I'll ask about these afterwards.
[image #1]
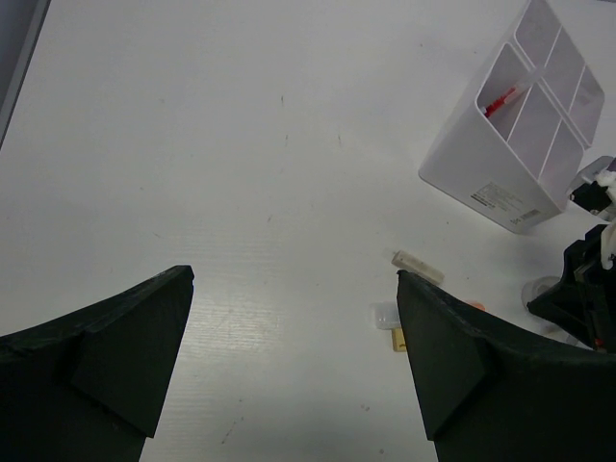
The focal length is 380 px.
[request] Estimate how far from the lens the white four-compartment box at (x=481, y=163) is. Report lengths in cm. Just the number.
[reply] 38.1
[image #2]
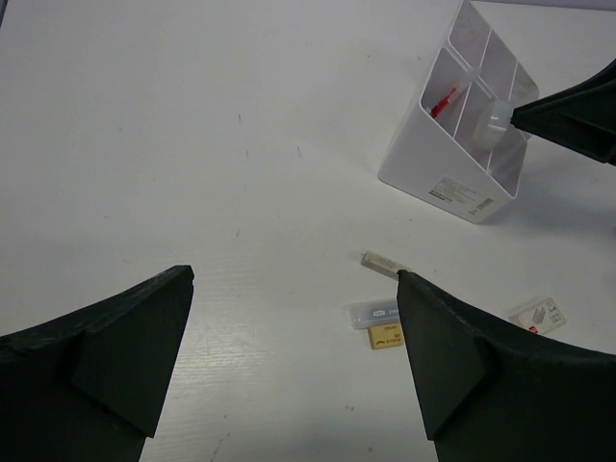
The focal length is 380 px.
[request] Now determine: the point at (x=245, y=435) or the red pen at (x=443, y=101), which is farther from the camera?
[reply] red pen at (x=443, y=101)
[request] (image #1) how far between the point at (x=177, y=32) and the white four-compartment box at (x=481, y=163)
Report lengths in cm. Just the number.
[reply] 40.0
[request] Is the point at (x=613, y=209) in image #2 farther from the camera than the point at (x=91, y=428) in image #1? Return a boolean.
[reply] True
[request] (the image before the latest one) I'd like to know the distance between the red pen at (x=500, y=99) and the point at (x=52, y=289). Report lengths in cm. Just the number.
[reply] 48.6
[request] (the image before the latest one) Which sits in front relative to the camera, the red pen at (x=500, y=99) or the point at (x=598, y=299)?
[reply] point at (x=598, y=299)
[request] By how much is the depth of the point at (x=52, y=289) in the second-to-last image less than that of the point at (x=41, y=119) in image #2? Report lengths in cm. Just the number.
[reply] 7.6
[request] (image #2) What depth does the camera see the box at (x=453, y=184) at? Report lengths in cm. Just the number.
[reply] 42.2
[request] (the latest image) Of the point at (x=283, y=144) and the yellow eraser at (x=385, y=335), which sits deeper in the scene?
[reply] point at (x=283, y=144)
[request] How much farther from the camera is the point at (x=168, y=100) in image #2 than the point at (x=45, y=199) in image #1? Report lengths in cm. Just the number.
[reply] 8.7
